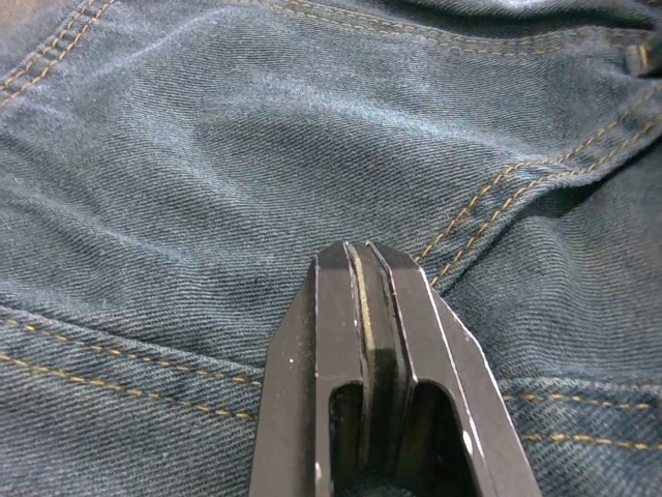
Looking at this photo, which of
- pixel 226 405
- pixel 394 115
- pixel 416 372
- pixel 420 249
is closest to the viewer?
pixel 416 372

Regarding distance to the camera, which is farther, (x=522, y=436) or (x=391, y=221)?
(x=391, y=221)

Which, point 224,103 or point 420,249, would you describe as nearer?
point 420,249

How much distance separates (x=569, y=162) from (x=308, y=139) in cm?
7.1

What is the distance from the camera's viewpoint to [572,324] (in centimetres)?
8.3

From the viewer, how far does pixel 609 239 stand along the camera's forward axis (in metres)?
0.10

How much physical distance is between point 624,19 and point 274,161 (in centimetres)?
13.5

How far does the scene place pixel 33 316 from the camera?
86 millimetres

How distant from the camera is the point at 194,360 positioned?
3.19 inches

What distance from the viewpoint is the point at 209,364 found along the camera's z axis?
0.265ft

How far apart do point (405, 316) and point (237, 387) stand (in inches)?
1.46

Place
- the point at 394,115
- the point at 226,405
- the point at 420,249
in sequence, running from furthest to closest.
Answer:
the point at 394,115
the point at 420,249
the point at 226,405

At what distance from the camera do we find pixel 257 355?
8.3cm

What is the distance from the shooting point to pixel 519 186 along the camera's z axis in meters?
0.10

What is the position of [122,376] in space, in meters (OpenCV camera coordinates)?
(-0.039, 0.024, 0.078)

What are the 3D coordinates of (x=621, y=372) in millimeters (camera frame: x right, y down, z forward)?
(55, 23, 76)

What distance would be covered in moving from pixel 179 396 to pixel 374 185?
0.218ft

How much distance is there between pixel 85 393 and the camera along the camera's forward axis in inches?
3.03

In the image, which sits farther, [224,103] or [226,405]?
[224,103]

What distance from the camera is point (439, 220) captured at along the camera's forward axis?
3.93 inches

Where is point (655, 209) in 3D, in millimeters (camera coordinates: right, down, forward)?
(83, -10, 102)

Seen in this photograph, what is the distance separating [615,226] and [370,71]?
0.09 m

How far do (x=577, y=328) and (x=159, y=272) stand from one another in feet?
0.30
